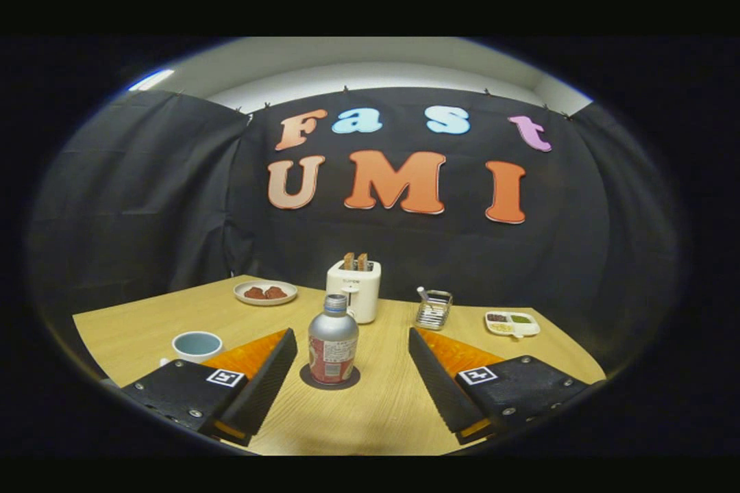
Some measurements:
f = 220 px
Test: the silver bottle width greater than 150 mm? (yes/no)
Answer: no
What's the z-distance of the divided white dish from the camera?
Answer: ~485 mm
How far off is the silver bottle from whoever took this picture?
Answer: ~265 mm
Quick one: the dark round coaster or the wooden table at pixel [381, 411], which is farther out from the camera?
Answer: the dark round coaster
